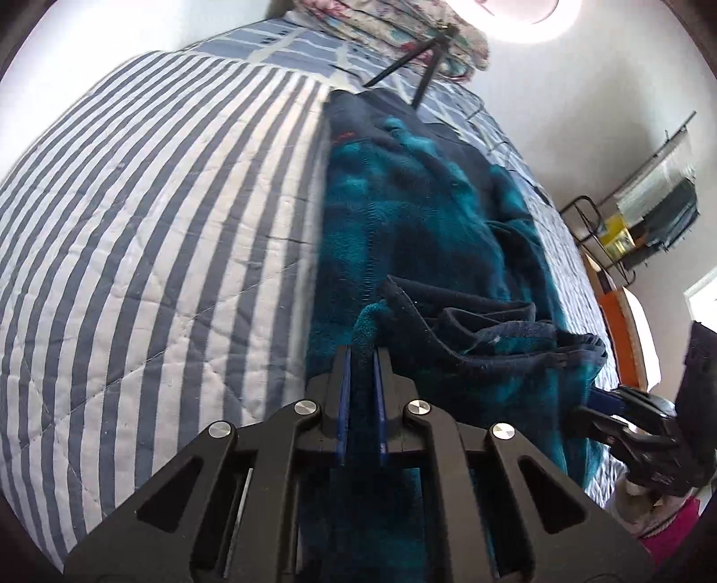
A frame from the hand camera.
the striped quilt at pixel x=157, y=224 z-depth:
5.7 inches.
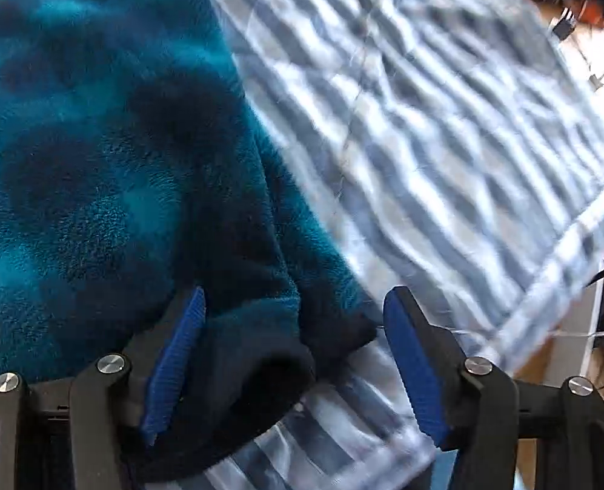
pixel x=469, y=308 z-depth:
5.8 inches.
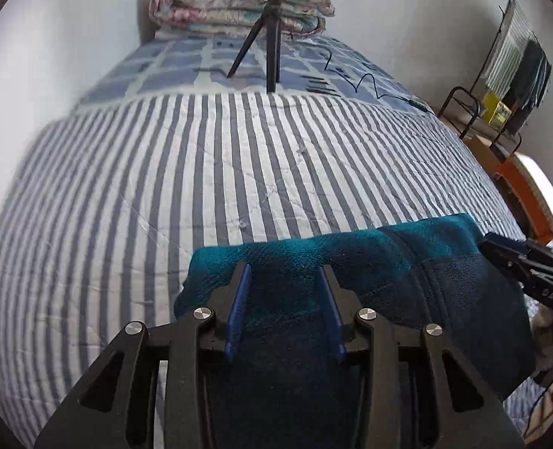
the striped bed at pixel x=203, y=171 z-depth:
9.3 inches.
